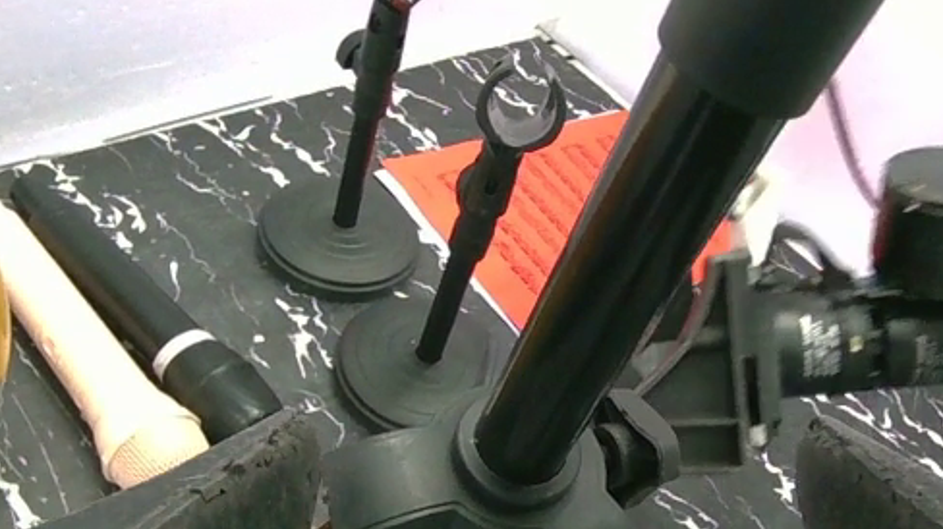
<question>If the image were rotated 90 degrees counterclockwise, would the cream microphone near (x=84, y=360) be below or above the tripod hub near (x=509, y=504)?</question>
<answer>below</answer>
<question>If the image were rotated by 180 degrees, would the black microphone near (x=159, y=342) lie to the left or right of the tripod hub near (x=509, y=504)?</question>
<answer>right</answer>
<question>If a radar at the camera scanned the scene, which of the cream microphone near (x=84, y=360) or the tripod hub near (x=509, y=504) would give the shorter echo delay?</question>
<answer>the tripod hub</answer>
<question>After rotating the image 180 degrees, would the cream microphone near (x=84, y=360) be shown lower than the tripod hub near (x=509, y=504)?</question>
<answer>yes</answer>
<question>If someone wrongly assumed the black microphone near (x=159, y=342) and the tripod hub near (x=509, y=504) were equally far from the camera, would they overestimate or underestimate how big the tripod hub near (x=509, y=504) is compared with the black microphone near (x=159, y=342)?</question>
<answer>overestimate</answer>
